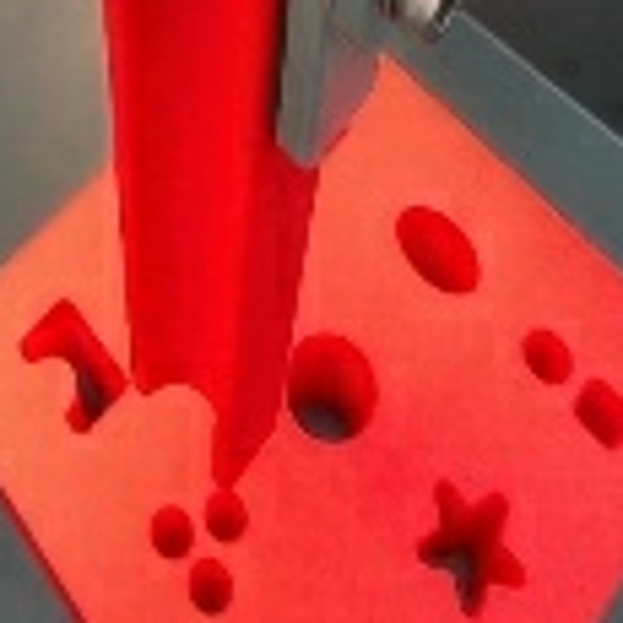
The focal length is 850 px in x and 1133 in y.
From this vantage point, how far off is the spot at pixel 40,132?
Looks like 41.6 cm.
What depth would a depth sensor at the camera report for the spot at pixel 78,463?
Looks like 31.0 cm.
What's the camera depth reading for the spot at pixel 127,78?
Estimated at 14.7 cm.
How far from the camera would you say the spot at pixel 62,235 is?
Looks like 34.4 cm.
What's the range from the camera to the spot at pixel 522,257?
Its depth is about 36.4 cm.
